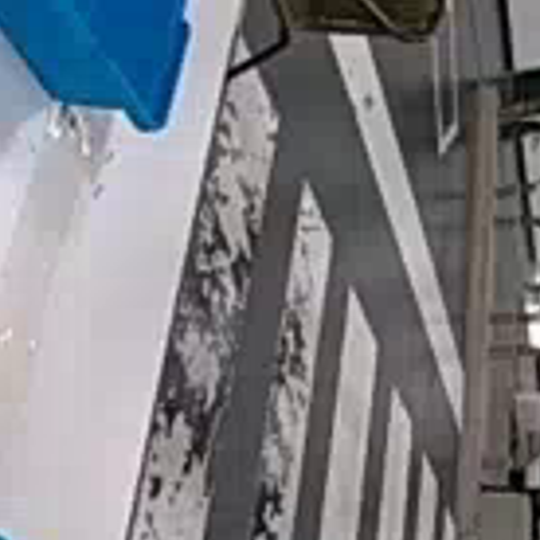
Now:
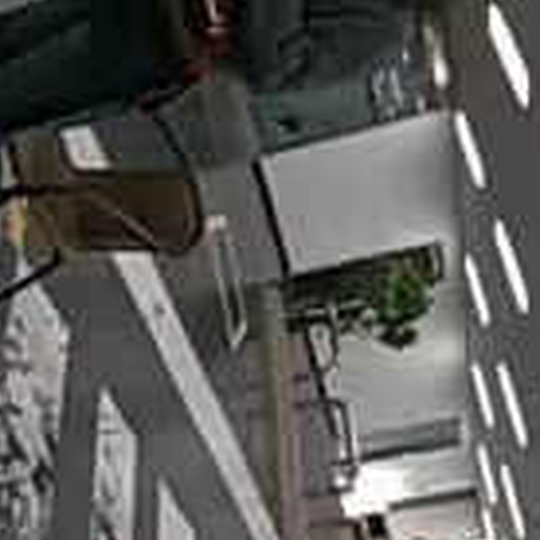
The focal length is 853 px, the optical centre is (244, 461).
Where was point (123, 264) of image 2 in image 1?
[339, 48]
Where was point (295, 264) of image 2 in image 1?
[520, 59]
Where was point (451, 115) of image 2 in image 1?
out of view
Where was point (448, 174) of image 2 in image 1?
out of view
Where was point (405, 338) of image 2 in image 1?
out of view
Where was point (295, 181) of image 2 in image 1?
out of view
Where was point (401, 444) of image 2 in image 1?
out of view
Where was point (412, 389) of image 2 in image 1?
out of view
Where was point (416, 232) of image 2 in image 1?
out of view
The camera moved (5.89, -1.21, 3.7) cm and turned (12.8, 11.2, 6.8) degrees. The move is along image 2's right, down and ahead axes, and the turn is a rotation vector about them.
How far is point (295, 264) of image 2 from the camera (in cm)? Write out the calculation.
In image 1: (520, 59)
Lens distortion: small
With the camera's turn undone = (520, 59) rotated by (-12.8, -11.2, -6.8) degrees = (298, 266)
Shift in x = 298 - 295 = 3 px, too small to triangulate
Depth by eye ≈ 1081.7 cm
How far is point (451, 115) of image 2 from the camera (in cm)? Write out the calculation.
In image 1: out of view, so can't triangulate
Depth by eye ≈ 994.3 cm
